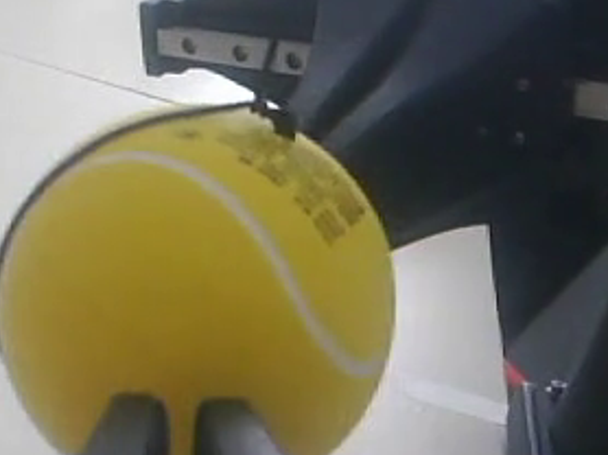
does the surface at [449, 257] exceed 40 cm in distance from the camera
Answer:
yes
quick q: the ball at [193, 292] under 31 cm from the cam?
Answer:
yes
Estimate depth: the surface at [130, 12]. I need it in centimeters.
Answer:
Roughly 102.0 cm from the viewpoint.
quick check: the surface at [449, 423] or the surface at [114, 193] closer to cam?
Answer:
Should be the surface at [114, 193].
